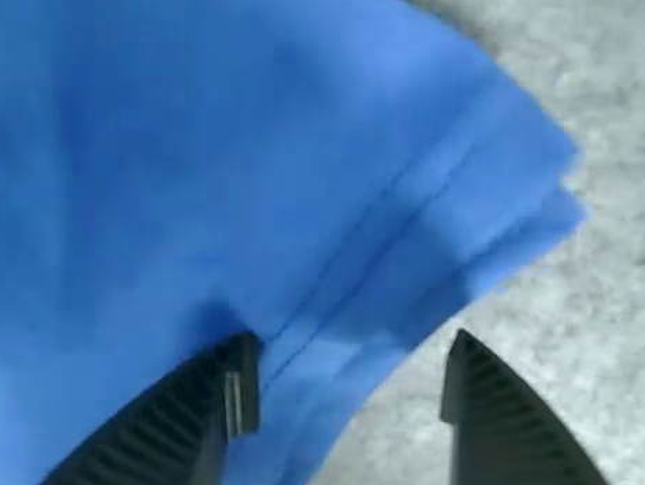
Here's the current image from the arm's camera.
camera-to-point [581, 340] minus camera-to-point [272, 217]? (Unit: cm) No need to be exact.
3
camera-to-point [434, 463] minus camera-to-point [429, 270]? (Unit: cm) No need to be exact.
4
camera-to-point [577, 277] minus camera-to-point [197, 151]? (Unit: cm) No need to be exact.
3
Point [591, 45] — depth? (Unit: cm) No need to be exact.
11
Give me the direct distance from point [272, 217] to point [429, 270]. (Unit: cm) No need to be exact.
3
